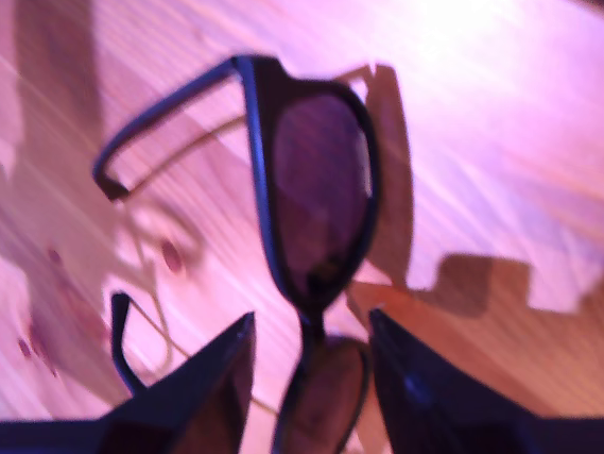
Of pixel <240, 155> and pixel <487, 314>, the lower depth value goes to pixel <487, 314>.
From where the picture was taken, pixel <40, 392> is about 34.5 cm away.
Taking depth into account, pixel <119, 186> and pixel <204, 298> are 6.4 cm apart.
